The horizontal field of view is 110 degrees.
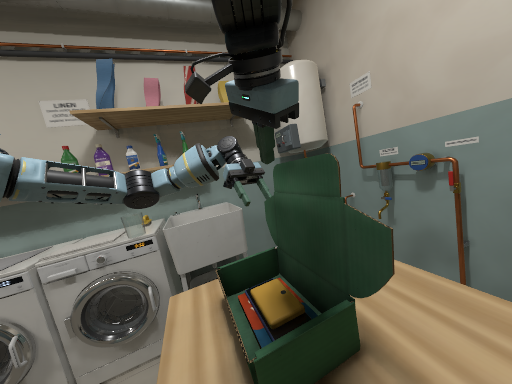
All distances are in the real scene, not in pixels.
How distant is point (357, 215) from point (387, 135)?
1459 millimetres

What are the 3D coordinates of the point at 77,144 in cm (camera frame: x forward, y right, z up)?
(146.6, -144.5, 38.4)

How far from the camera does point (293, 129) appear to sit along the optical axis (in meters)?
1.622

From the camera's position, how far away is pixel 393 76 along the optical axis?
1.211 meters

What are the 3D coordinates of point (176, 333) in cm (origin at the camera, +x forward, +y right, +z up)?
(32.8, -14.4, -25.6)

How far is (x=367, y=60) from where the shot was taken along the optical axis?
133.9cm

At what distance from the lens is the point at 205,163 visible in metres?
0.534

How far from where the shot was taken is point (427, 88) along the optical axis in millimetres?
1068

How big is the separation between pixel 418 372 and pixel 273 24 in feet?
1.385

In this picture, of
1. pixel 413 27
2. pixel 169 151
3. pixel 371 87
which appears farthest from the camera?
pixel 169 151

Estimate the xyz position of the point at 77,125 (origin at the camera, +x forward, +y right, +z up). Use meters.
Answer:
(1.460, -1.439, 0.536)

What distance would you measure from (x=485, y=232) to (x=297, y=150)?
1.294 m

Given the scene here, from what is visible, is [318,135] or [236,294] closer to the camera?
[236,294]

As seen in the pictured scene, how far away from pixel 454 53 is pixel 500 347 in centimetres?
137.7

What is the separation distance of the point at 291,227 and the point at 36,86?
2.179 metres

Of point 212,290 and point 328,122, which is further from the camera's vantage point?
point 328,122

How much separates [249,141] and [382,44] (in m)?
1.277

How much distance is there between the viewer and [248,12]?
18.7 cm

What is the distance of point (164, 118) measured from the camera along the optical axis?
1530 millimetres

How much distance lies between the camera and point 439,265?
120.6 cm

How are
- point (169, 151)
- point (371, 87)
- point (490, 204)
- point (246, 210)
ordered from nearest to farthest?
point (490, 204) → point (371, 87) → point (169, 151) → point (246, 210)

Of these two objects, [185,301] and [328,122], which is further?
[328,122]

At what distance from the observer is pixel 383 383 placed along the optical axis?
20.3 centimetres
